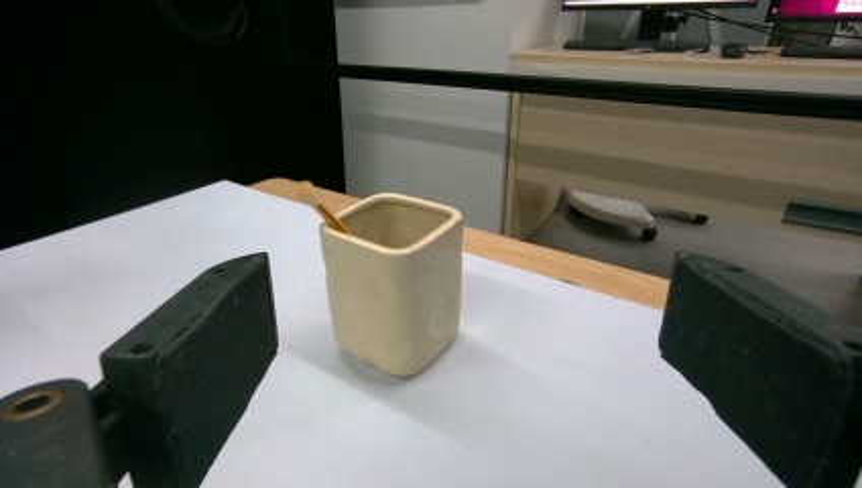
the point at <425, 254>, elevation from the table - 99mm.
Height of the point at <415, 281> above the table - 84mm.
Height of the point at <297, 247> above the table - 0mm.
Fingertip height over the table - 172mm.
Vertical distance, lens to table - 229mm.
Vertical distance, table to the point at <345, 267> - 86mm.
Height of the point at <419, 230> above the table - 84mm.
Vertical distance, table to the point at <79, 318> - 0mm.
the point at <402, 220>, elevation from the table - 89mm.
